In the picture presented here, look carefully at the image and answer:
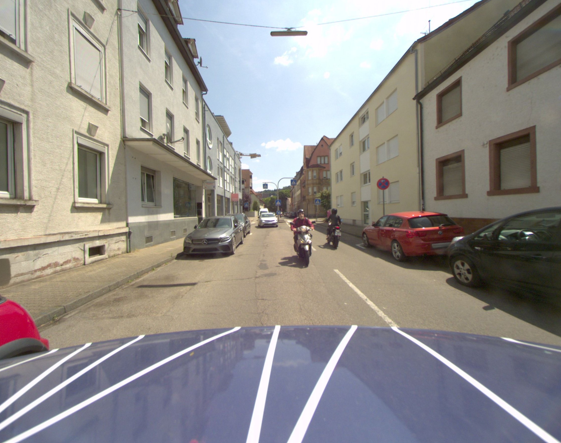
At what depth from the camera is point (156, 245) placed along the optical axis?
10276 mm

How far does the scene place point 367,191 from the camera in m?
17.8

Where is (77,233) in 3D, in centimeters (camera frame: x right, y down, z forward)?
(-559, 33, 618)

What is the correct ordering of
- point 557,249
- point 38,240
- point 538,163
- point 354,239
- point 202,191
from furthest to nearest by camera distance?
1. point 202,191
2. point 354,239
3. point 538,163
4. point 38,240
5. point 557,249

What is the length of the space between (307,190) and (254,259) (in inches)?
1727

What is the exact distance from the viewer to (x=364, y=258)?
26.3ft

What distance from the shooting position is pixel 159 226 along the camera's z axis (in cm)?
1048

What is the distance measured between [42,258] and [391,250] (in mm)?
9263

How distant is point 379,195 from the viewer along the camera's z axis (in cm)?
1614

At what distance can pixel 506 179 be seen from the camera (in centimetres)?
718

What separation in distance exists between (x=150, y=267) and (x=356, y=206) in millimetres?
17447

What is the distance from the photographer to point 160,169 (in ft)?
35.1

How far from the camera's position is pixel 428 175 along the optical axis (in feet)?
34.4

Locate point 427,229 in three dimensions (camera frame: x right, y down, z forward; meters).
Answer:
(4.12, 0.20, 6.41)

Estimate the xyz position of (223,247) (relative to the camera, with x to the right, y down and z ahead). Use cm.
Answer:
(-199, 92, 795)

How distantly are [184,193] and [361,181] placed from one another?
1433 centimetres

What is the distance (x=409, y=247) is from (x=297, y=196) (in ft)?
234

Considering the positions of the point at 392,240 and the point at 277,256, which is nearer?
the point at 392,240

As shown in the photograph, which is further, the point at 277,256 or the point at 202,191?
the point at 202,191

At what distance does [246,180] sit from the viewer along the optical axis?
7273 cm

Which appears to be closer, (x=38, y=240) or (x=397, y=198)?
(x=38, y=240)

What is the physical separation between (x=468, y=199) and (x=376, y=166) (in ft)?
27.1

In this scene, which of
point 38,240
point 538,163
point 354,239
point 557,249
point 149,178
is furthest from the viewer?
point 354,239
